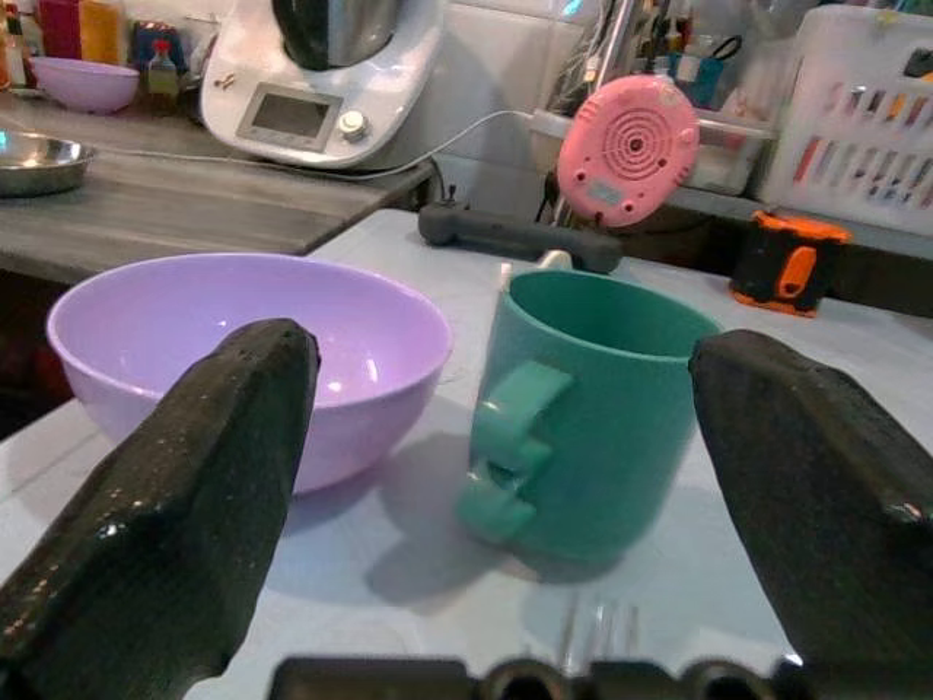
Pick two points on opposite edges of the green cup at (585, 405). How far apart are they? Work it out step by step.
Real size ≈ 11.2 cm
Endpoints: (549, 553), (617, 280)
Size in pixels = sqrt((617 - 549)^2 + (553 - 280)^2) = 281 px
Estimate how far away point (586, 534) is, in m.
0.203
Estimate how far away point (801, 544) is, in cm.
7.2
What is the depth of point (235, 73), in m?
0.791
